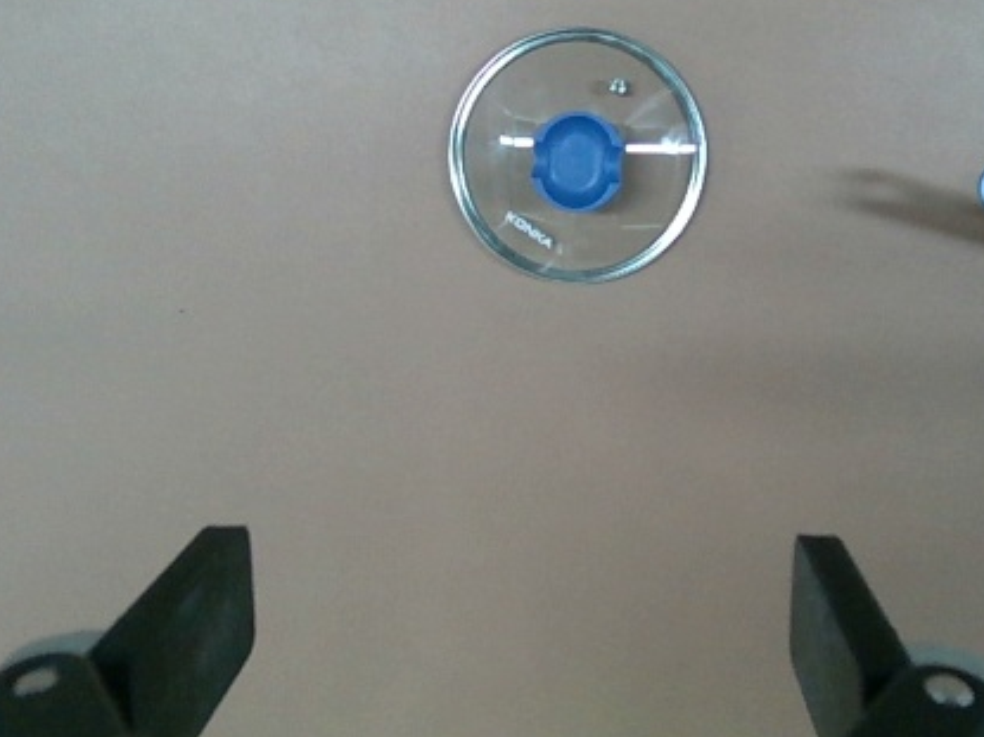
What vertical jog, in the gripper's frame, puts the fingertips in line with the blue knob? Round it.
8cm up
